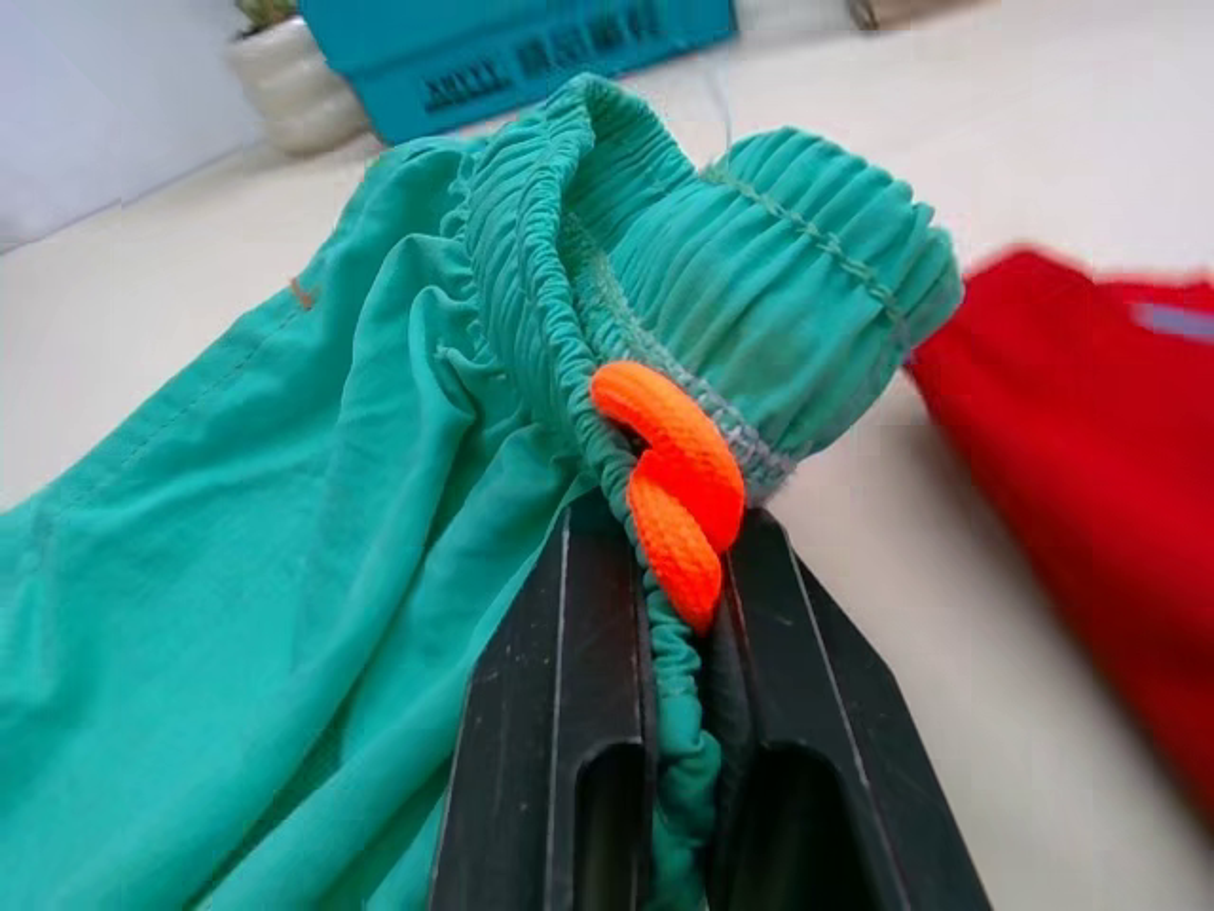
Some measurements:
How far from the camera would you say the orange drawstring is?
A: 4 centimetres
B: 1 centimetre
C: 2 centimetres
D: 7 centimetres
D
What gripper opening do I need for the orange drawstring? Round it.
1 centimetre
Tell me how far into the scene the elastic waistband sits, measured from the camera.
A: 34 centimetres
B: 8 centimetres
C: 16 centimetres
B
